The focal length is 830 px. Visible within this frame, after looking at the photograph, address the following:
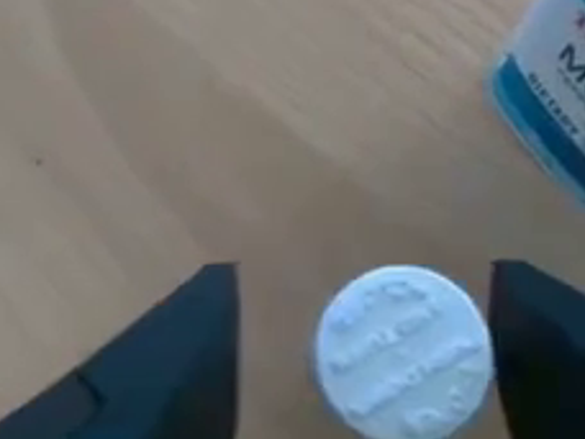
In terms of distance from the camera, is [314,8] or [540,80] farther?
[314,8]

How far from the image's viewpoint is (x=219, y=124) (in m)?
0.17

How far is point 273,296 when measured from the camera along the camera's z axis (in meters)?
0.16

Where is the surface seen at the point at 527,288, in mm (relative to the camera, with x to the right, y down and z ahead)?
(27, 8, 97)

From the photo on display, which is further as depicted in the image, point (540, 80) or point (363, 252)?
point (363, 252)

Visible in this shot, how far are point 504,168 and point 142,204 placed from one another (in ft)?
0.24

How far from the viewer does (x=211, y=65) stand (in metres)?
0.17

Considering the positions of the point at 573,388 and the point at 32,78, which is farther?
the point at 32,78

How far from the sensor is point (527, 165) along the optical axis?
0.17 meters

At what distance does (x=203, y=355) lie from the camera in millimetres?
81

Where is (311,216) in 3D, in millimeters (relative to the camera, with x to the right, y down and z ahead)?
(4, -1, 164)

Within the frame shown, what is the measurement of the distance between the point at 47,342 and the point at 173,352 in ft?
0.29

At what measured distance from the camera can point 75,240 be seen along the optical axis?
0.16 metres

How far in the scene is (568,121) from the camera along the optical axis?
139 mm

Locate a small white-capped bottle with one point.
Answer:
(404,358)

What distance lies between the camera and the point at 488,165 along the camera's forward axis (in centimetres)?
16.6

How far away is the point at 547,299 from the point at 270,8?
10.1cm

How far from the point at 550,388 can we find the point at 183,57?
0.357ft
